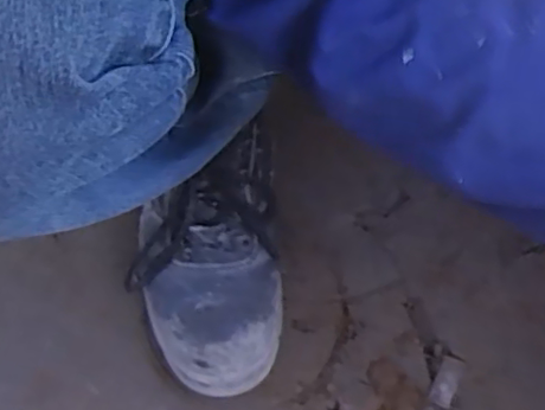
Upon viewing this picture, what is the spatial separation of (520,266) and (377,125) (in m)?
0.365

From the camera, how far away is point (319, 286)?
609mm

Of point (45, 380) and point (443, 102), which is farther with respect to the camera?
point (45, 380)

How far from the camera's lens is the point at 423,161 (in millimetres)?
295

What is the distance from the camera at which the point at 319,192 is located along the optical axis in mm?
640

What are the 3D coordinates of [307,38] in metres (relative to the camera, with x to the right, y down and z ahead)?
(0.014, -0.065, 0.272)

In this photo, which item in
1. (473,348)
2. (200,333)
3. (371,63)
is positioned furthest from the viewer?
(473,348)

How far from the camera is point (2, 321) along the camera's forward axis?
1.933 ft

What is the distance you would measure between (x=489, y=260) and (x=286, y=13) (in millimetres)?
405

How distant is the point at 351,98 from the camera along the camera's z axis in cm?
28.5

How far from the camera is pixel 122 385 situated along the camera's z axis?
576mm

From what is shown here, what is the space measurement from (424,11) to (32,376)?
450 millimetres

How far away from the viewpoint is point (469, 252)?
24.05 inches

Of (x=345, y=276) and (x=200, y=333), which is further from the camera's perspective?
(x=345, y=276)

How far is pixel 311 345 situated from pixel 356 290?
0.061 m

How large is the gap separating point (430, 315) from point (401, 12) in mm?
371

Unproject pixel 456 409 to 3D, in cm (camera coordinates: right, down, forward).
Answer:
(14.5, 16.0, 57.2)

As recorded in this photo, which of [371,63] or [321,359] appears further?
[321,359]

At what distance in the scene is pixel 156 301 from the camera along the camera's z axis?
55.1 centimetres

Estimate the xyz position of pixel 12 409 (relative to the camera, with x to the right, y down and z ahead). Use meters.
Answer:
(-0.205, 0.160, 0.567)

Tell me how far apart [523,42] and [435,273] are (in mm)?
353

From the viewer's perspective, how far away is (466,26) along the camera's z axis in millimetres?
274

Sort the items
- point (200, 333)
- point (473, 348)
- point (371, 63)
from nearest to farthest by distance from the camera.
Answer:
1. point (371, 63)
2. point (200, 333)
3. point (473, 348)
